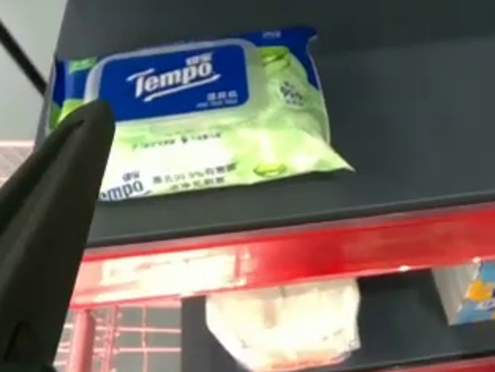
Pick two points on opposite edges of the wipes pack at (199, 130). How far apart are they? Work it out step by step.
Physical span ≈ 9.9 cm
Edges: (187, 43), (208, 188)
Span in the image = sqrt((208 - 187)^2 + (188 - 43)^2) = 147 px
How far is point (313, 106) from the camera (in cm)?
33.2
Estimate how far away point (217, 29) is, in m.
0.435
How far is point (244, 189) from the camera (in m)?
0.336
